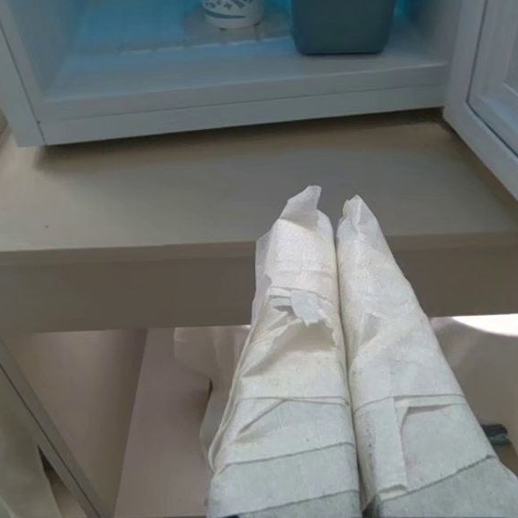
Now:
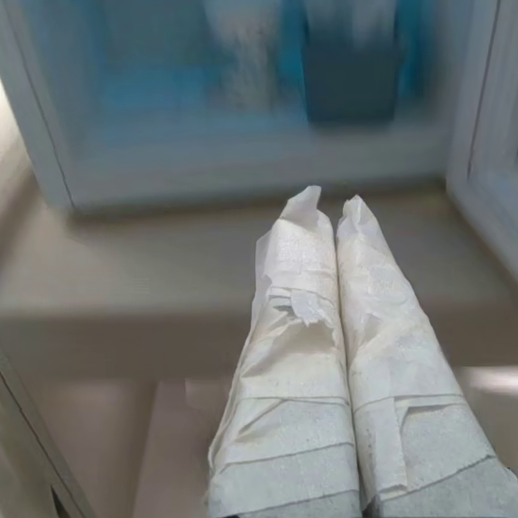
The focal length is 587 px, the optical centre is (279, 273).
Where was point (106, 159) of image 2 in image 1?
[79, 90]
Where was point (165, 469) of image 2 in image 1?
[154, 426]
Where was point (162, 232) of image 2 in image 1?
[142, 169]
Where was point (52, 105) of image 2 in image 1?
[17, 27]
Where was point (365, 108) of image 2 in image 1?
[358, 33]
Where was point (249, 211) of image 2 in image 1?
[235, 147]
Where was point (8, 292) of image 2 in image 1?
out of view
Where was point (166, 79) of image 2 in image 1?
[144, 9]
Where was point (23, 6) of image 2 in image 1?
out of view
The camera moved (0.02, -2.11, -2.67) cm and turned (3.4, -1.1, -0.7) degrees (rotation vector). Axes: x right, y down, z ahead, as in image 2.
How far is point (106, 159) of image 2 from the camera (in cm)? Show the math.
In image 1: (79, 90)
Lens distortion: small
Corrected for the turn = (79, 90) rotated by (-3.4, 1.1, 0.7) degrees = (97, 126)
Parallax in y = 126 - 159 = -33 px
Pixels from centre = 126 - 273 = -147 px
Depth = (focal length × move down - pixels from centre × move ahead) / parallax = (587 × (-2.11) - (-147) × (-2.67)) / (-33) = (-1238.57 - 392.49) / (-33) = -1631.06 / (-33) = 49.4 cm
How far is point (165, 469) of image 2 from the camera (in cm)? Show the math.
In image 1: (154, 426)
Lens distortion: small
Corrected for the turn = (154, 426) rotated by (-3.4, 1.1, 0.7) degrees = (162, 462)
Parallax in y = 462 - 469 = -7 px, too small to triangulate
Estimated depth ≈ 88.6 cm
